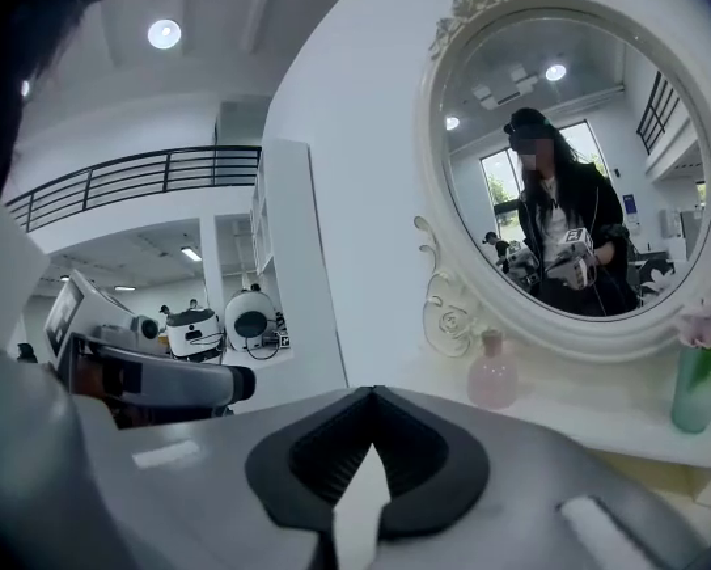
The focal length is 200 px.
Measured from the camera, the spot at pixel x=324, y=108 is 31in away.
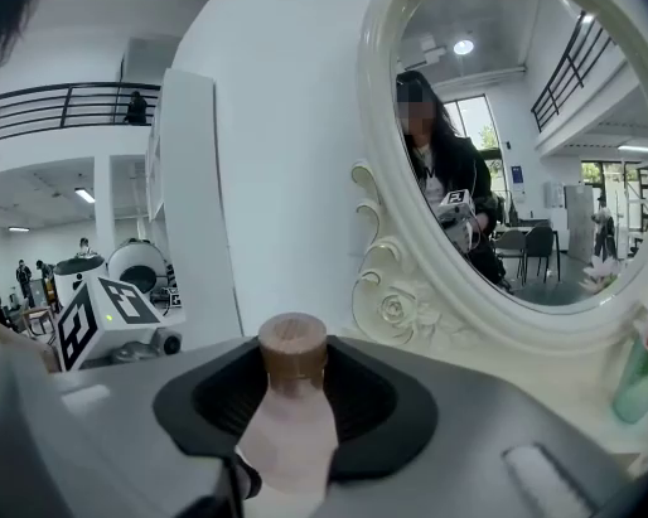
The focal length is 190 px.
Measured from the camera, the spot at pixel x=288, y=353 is 3in away.
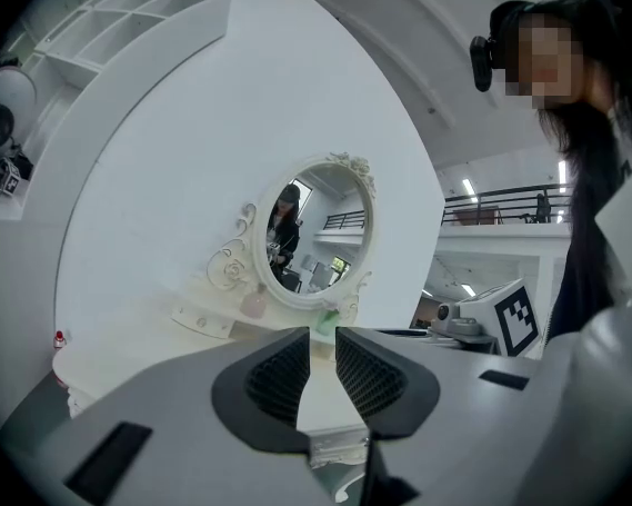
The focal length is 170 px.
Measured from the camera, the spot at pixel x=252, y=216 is 21in away.
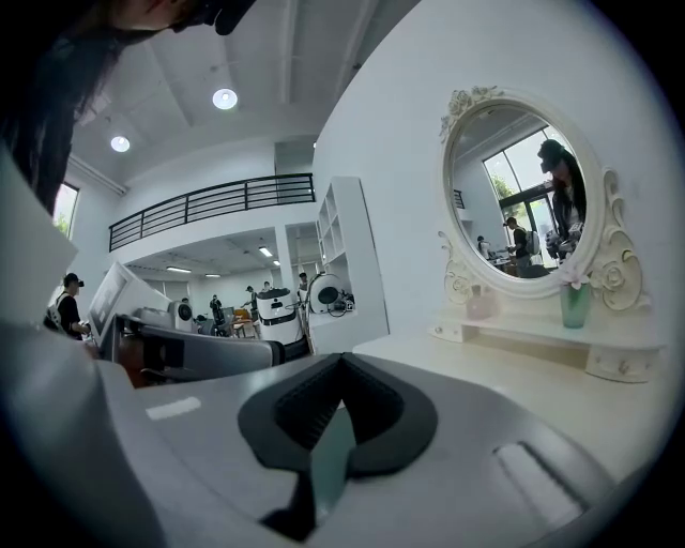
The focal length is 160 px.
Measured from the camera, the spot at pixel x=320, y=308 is 56in away.
